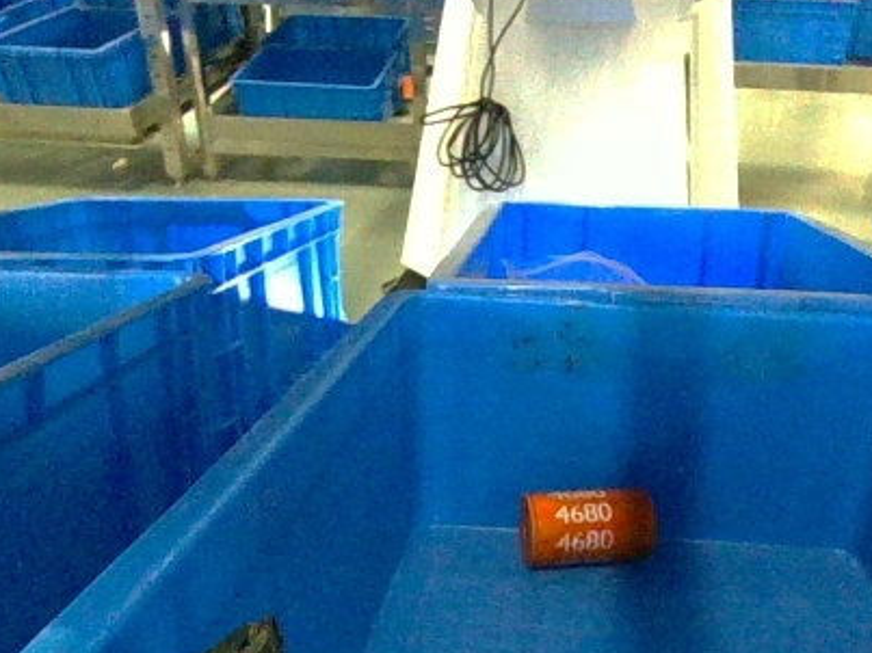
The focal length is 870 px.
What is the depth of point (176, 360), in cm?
53.3
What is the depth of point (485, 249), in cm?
76.7
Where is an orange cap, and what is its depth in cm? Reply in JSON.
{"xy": [587, 526], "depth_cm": 52.6}
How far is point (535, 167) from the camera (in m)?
1.272
